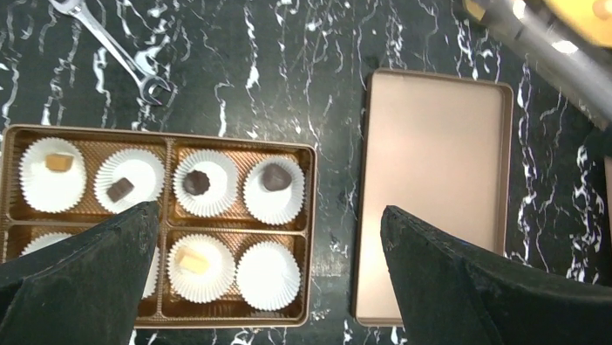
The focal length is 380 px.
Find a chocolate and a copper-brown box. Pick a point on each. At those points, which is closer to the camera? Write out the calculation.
Chocolate: at (276, 176), depth ≈ 44.2 cm
Copper-brown box: at (166, 311), depth ≈ 40.0 cm
Comparison: 40.0 < 44.2
Closer to the camera: copper-brown box
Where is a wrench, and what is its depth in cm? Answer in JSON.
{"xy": [151, 84], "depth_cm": 44.1}
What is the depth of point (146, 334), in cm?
43.8
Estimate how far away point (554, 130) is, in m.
0.523
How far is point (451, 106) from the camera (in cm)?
49.9
